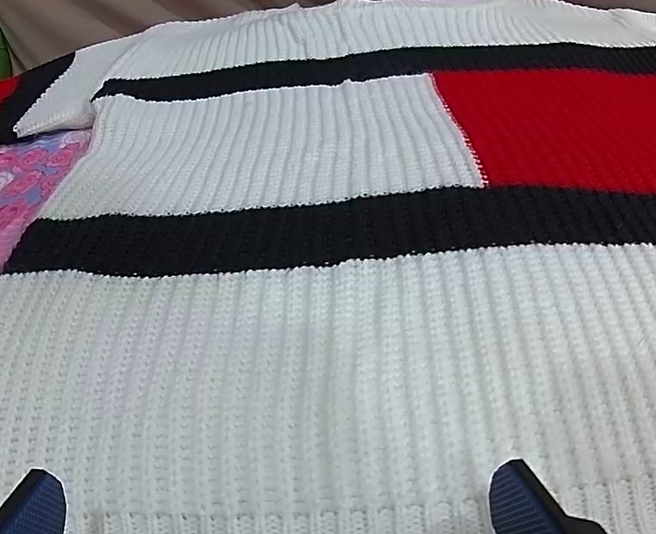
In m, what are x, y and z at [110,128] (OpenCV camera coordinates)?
(-0.122, -0.081, 0.280)

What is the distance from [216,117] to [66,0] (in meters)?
0.366

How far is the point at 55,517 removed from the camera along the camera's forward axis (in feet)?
0.307

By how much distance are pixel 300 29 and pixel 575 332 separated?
0.904 ft

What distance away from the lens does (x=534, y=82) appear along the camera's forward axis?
0.285 metres

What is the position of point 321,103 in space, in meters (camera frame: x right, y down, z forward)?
(-0.002, -0.088, 0.277)

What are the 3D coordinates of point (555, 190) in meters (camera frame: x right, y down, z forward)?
(0.097, -0.034, 0.211)

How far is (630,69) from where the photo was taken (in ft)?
0.985

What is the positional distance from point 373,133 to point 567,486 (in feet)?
0.595

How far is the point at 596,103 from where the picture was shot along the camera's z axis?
0.266 metres

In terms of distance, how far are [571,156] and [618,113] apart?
2.60 inches

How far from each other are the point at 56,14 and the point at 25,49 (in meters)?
0.065

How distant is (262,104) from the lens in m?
0.282

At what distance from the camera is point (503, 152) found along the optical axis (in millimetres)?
234

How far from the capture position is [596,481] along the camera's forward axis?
123 millimetres

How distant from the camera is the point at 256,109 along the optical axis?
278 millimetres

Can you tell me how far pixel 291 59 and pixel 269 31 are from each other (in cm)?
4.3

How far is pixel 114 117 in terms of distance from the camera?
0.290 m
